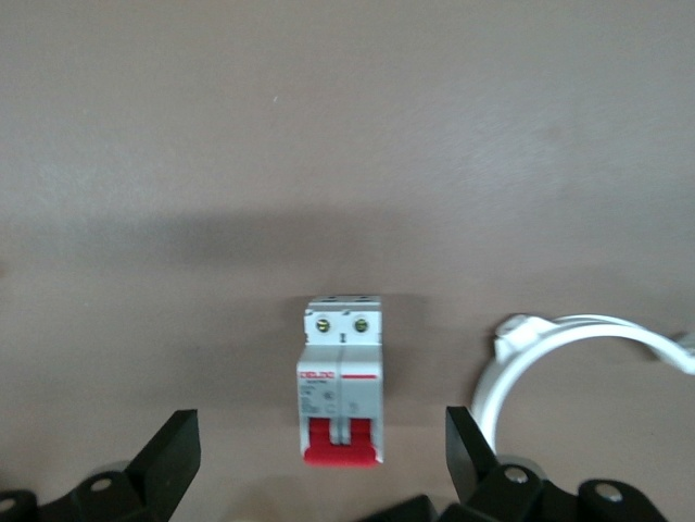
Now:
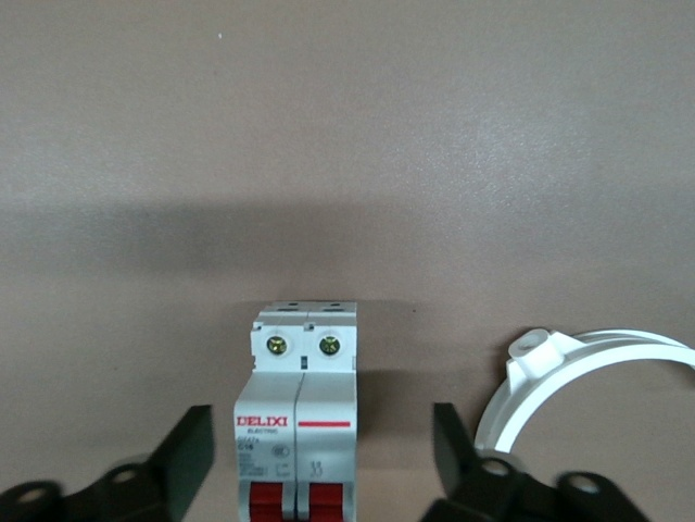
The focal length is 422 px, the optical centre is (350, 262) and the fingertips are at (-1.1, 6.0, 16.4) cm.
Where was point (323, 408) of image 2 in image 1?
[358, 366]
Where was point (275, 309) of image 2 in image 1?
[320, 300]
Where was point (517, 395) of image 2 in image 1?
[504, 365]
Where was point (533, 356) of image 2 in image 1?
[515, 335]
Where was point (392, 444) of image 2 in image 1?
[408, 405]
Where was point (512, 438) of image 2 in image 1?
[502, 398]
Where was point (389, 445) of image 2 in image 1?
[406, 406]
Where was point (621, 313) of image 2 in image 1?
[587, 302]
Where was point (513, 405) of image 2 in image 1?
[501, 372]
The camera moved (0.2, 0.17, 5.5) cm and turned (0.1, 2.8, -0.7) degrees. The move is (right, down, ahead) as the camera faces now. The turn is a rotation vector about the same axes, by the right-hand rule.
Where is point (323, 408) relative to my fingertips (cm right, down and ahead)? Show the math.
In image 1: (358, 366)
Lens distortion: small
Corrected for the turn = (358, 366) rotated by (-0.1, -2.8, 0.7) degrees = (336, 367)
Disparity in y = 367 − 408 = -41 px
Pixels from centre = 367 − 262 = 105 px
Depth = (focal length × move down − pixels from centre × move ahead) / disparity = (422 × 0.17 − 105 × 5.5) / (-41) = (71.74 − 577.5) / (-41) = -505.76 / (-41) = 12.3 cm
Right of the camera = (x − centre x) × depth / focal length = (323 − 350) × 12.3 / 422 = -0.8 cm
Down from the camera = (y − centre y) × depth / focal length = (408 − 262) × 12.3 / 422 = 4.3 cm
From the fingertips = (right, down, depth) − fingertips = (-0.8, 4.3, 12.3) − (-1.1, 6.0, 16.4) = (0.3, -1.7, -4.1) cm
Between the fingers? no
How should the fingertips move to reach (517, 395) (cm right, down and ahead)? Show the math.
In image 1: (504, 365)
Lens distortion: small
Corrected for the turn = (504, 365) rotated by (-0.1, -2.8, 0.7) degrees = (480, 366)
Disparity in x = 480 − 517 = -37 px
Pixels from centre = 480 − 350 = 130 px
Depth = (focal length × move right − pixels from centre × move ahead) / disparity = (422 × 0.2 − 130 × 5.5) / (-37) = (84.4 − 715) / (-37) = -630.6 / (-37) = 17.0 cm
Right of the camera = (x − centre x) × depth / focal length = (517 − 350) × 17.0 / 422 = 6.7 cm
Down from the camera = (y − centre y) × depth / focal length = (395 − 262) × 17.0 / 422 = 5.4 cm
From the fingertips = (right, down, depth) − fingertips = (6.7, 5.4, 17.0) − (-1.1, 6.0, 16.4) = (7.8, -0.6, 0.6) cm
Between the fingers? no
